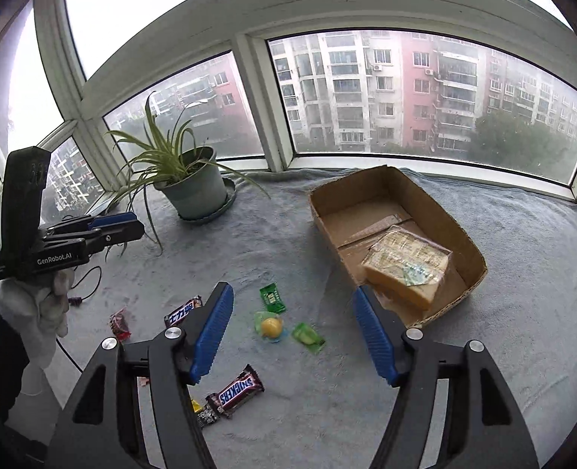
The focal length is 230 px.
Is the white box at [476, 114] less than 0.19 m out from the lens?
Not in view.
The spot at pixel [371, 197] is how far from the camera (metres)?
~0.407 m.
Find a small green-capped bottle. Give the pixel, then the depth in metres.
No small green-capped bottle in this image.
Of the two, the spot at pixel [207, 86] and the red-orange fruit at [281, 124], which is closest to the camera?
Not in the image.
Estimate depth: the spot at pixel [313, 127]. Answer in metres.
~0.469 m.
